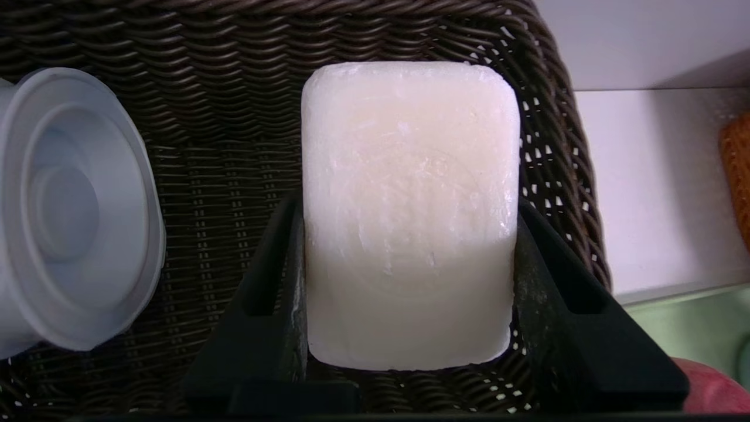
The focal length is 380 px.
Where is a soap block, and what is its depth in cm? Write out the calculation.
Pixel: (410, 217)
Opposite edges: (411, 62), (411, 370)
Span in pixels = 370 − 62 = 308 px
Actual span ≈ 8.8 cm
Depth = focal length × actual span / span in pixels = 380 × 8.8 / 308 = 10.9 cm
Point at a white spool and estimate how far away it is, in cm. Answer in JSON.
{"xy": [70, 211], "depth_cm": 15.0}
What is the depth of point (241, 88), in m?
0.185
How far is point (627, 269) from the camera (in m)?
0.288
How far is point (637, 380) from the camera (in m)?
0.068
